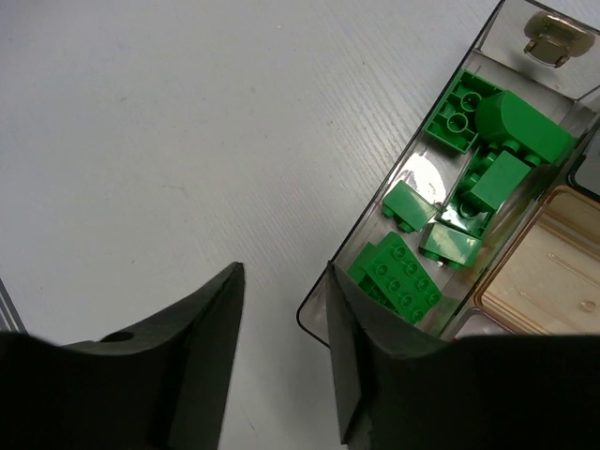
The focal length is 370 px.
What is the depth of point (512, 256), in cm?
25.5
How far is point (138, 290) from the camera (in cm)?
32.0
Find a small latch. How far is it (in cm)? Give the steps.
Pixel: (557, 41)
Edge pixels: (526, 25), (580, 56)
Apparent size = √((580 − 526)² + (56 − 25)²) = 62 px
Actual size ≈ 3.7 cm
Depth = focal length × actual size / apparent size = 370 × 3.7 / 62 = 22.1 cm
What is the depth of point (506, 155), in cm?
21.6
